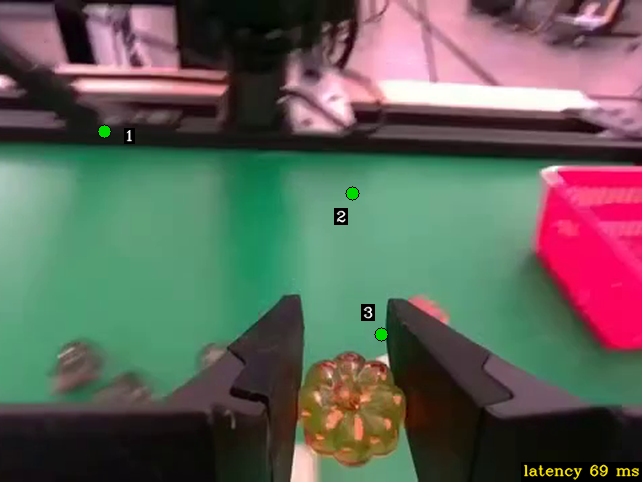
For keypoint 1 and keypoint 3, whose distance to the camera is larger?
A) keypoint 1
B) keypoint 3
A) keypoint 1

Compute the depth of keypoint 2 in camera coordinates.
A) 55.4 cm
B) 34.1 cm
B) 34.1 cm

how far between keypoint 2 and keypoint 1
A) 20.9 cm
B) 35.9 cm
A) 20.9 cm

